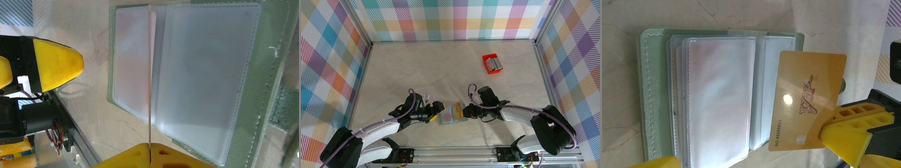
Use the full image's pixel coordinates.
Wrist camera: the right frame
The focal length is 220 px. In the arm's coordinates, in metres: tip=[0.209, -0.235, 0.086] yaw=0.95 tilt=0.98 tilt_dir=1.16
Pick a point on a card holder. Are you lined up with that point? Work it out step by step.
Card holder: at (655, 118)
Where the gripper would land if lowered vertically: (686, 131)
Gap right in the image ≈ -0.013 m
Gap up in the image ≈ 0.012 m
Image right, in the arm's axes = (cos(yaw), sin(yaw)) = (cos(0.95), sin(0.95)) = (0.582, 0.813)
Image up, in the arm's axes = (-sin(yaw), cos(yaw)) = (-0.813, 0.582)
Move = gap right × image right + gap up × image up = -0.013 × (0.582, 0.813) + 0.012 × (-0.813, 0.582) = (-0.017, -0.004) m
Goal = tip + move = (0.209, -0.235) + (-0.017, -0.004) = (0.192, -0.239) m
Length of the move = √((-0.017)² + (-0.004)²) = 0.017 m
Lined up (within 0.02 m)? 0.017 < 0.02, so yes
